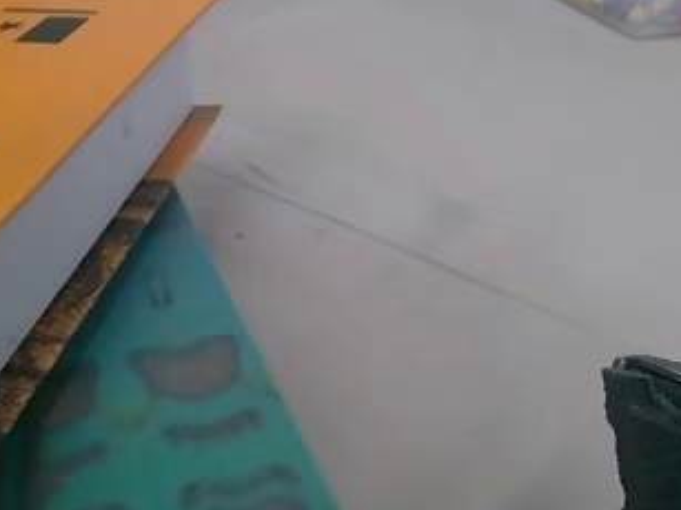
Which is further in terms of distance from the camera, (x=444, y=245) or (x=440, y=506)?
(x=444, y=245)

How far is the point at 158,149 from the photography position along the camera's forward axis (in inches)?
6.48

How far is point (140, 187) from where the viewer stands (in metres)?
0.159

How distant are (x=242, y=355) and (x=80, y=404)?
1.17 inches

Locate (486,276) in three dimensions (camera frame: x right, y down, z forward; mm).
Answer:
(32, 5, 199)

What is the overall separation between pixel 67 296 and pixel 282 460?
0.046 metres

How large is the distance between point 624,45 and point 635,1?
1.7cm

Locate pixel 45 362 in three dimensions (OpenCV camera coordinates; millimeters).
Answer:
(-45, 16, 128)

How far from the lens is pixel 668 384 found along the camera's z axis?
0.094 m

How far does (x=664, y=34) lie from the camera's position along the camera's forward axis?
36.7cm

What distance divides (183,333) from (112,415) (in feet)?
0.086

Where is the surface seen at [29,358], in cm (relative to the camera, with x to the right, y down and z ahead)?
(-4.7, 1.6, 12.7)

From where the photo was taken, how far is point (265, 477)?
124mm

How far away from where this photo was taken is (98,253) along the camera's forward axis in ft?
0.505

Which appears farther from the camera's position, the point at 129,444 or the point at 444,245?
the point at 444,245

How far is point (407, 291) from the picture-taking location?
189 millimetres

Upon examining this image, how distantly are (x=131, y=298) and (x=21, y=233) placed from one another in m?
0.048

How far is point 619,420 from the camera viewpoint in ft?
0.333

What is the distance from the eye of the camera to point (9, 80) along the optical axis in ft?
0.477

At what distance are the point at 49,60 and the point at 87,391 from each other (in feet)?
0.198
